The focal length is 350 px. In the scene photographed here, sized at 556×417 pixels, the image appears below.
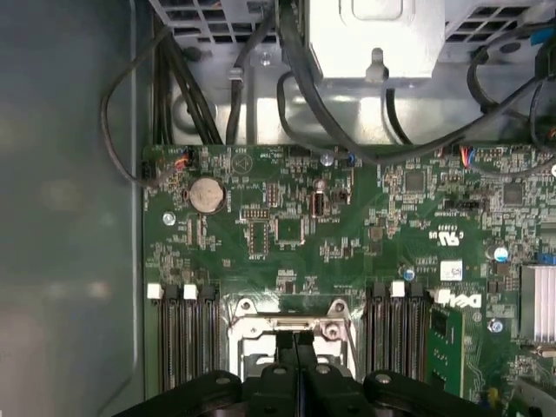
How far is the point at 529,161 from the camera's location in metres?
0.20

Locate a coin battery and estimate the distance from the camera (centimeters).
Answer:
(206, 194), 20.0 centimeters

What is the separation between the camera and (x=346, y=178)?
0.669 ft

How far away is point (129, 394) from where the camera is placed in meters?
0.19

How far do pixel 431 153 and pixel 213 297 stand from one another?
0.15 metres

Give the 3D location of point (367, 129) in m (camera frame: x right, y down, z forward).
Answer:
(0.057, -0.052, 0.215)

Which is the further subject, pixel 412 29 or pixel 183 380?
pixel 183 380

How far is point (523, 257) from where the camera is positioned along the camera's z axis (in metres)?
0.20

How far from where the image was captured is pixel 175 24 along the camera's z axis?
18.6cm

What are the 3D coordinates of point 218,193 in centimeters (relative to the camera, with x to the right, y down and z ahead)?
(-3.3, -1.1, 20.0)

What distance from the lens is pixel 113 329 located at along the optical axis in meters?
0.18

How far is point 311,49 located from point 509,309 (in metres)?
0.19

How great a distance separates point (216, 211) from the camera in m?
0.21

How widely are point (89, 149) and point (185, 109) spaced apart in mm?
78

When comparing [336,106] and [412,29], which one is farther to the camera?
[336,106]

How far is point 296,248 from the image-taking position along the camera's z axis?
0.20m

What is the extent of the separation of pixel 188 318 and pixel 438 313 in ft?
0.47

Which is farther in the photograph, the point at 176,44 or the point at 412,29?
the point at 176,44
